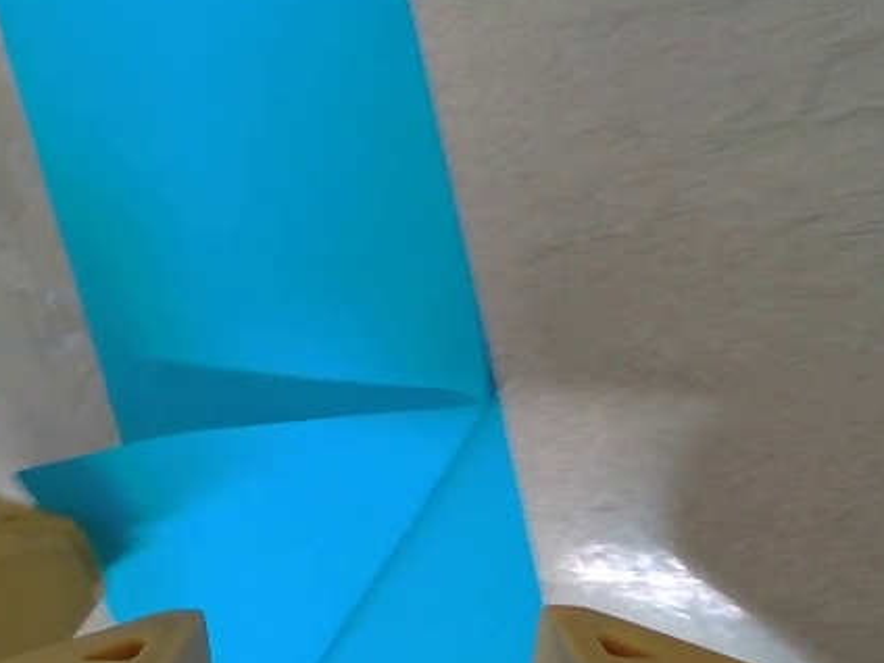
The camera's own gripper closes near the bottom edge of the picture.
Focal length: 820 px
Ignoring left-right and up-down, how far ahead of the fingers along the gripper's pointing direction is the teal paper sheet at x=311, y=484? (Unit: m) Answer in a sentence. The axial distance from the jaws to the teal paper sheet at x=311, y=484 is 0.046 m.
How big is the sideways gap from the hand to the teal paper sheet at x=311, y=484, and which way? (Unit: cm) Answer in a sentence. The sideways correction needed to align the end effector with the teal paper sheet at x=311, y=484 is 1.1 cm to the left.
